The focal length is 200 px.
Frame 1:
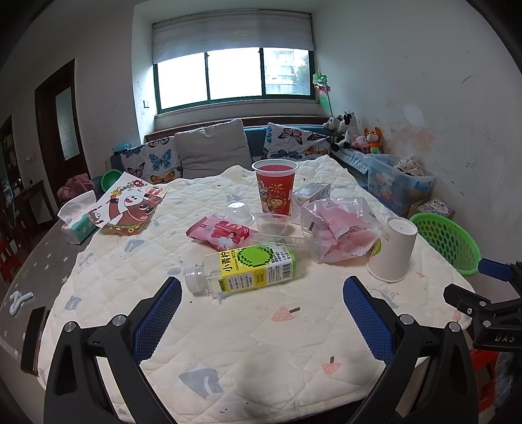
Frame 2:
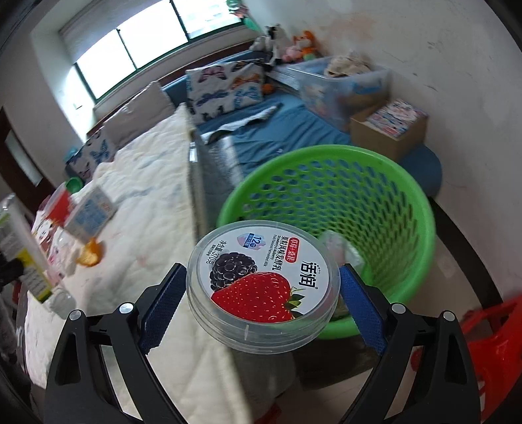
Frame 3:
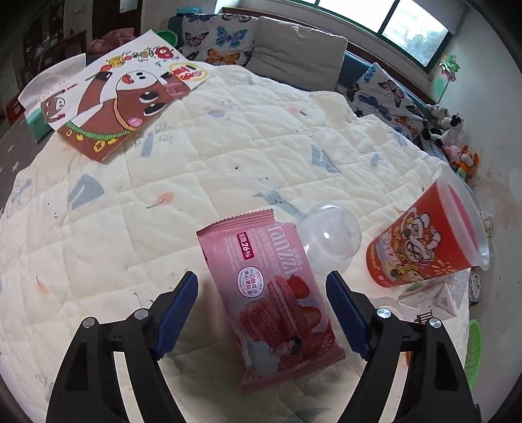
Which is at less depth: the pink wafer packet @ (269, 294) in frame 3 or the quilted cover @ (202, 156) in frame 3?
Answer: pink wafer packet
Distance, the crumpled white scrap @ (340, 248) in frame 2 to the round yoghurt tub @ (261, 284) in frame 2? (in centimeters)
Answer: 34.1
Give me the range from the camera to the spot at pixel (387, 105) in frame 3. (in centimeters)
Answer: 96.6
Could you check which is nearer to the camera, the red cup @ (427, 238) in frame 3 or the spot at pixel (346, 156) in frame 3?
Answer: red cup @ (427, 238) in frame 3
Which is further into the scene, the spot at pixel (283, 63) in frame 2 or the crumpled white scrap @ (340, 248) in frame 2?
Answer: spot at pixel (283, 63) in frame 2
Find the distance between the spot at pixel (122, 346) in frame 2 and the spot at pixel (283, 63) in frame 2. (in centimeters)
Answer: 153.7
